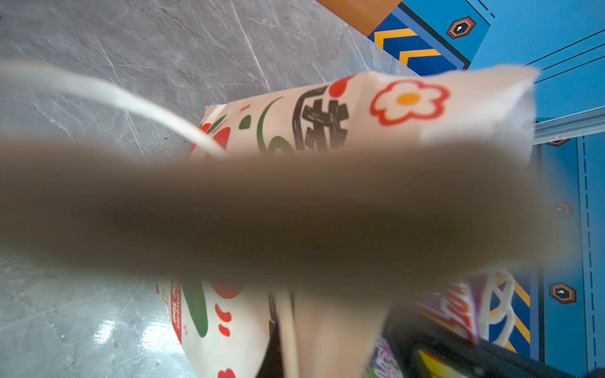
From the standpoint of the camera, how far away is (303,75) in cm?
40.0

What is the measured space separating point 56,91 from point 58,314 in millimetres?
245

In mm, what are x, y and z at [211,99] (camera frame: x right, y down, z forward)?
(-130, -125, 328)

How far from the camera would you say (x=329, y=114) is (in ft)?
0.267

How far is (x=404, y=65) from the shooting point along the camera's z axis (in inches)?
20.50

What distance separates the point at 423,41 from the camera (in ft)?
1.565

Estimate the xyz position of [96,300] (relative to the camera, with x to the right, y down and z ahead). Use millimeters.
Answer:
(-239, 130, 254)

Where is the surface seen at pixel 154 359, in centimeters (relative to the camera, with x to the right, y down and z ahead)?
(-18.1, 21.0, 27.1)

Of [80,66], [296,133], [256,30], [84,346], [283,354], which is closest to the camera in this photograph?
[283,354]

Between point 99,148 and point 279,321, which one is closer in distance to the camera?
point 279,321

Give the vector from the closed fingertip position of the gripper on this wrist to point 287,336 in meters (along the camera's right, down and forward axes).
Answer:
(-0.002, -0.005, -0.026)

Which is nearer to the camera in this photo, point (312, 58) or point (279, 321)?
point (279, 321)

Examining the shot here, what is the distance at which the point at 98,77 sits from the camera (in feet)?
0.900

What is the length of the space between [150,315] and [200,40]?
14.74 inches

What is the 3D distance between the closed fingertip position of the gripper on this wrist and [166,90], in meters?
0.332

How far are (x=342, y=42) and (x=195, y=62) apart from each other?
30.0 cm

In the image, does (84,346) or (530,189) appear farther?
(84,346)

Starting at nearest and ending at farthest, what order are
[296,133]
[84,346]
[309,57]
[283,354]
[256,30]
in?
[283,354] < [296,133] < [84,346] < [256,30] < [309,57]

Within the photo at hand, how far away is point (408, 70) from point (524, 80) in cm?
57.0

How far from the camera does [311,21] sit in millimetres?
419

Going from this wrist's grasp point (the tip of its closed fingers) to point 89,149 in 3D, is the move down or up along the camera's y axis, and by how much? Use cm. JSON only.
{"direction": "up", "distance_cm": 9.3}

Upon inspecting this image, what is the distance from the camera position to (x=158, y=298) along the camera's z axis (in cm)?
27.8

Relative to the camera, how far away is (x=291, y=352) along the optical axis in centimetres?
6.4

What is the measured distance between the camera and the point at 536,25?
400 millimetres

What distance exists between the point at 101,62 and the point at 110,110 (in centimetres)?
6.0

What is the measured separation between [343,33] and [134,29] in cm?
37.4

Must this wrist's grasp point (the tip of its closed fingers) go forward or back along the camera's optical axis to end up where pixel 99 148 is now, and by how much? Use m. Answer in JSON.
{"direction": "forward", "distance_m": 0.174}
